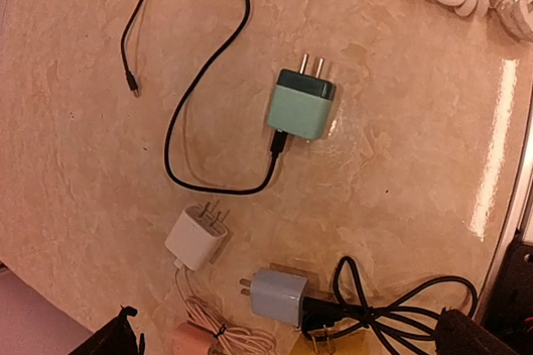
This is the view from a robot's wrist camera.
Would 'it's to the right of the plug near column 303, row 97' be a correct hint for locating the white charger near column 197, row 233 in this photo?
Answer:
No
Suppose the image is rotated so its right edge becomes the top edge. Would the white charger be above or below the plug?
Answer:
Below
